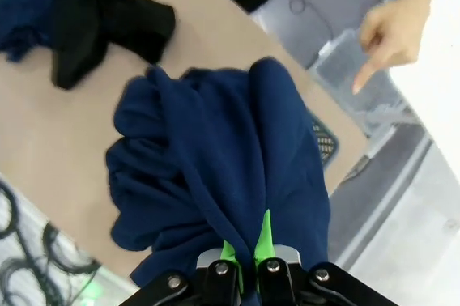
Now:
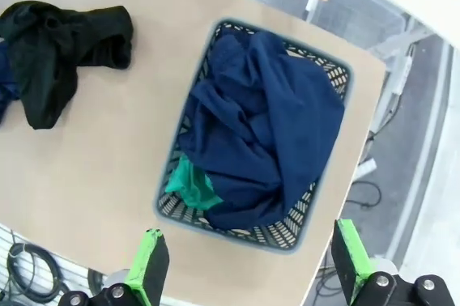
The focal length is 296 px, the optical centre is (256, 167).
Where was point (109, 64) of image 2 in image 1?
[141, 53]
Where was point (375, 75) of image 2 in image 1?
[355, 148]
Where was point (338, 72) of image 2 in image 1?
[327, 142]
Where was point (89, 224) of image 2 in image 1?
[69, 186]
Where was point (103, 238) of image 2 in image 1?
[78, 203]
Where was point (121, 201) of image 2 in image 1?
[105, 177]
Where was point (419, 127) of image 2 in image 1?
[378, 193]
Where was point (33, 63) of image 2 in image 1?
[76, 26]
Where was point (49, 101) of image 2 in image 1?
[79, 68]
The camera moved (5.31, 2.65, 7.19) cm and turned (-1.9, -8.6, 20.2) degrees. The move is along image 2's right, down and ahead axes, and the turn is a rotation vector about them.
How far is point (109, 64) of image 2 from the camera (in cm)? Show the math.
Same point in image 1: (141, 53)
Lens distortion: too large to triangulate
Estimated depth ≈ 44.9 cm
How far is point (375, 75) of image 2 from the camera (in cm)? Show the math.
Same point in image 1: (355, 148)
Lens distortion: too large to triangulate
Estimated depth ≈ 55.9 cm
